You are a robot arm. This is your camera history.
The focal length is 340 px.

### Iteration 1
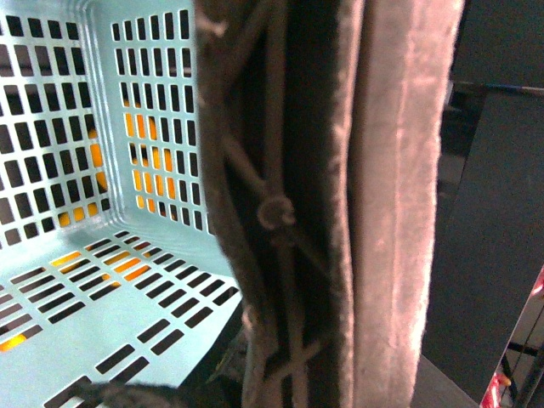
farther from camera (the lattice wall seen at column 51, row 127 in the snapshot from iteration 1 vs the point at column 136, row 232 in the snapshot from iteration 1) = the point at column 136, row 232 in the snapshot from iteration 1

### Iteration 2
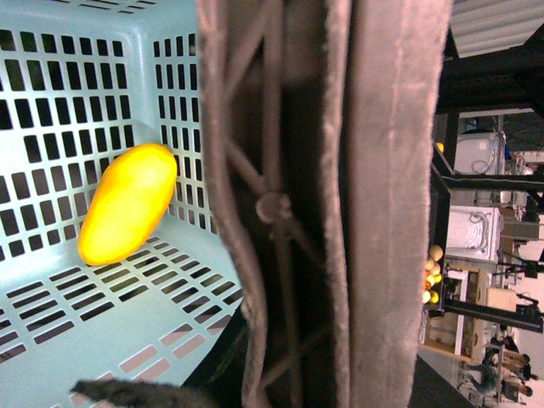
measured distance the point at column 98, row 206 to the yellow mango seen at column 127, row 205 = 0.023m
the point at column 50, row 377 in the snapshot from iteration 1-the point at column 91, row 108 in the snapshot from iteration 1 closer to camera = the point at column 50, row 377 in the snapshot from iteration 1

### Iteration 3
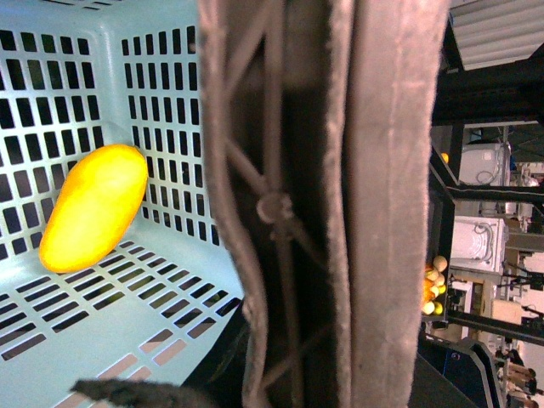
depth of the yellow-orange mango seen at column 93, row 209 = 0.266m
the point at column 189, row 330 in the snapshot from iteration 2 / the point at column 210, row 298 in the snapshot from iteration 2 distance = 0.033m
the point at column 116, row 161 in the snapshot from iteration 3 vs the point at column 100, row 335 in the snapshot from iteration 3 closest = the point at column 100, row 335 in the snapshot from iteration 3
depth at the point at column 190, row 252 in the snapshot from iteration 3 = 0.318m
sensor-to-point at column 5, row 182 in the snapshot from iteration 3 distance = 0.255m
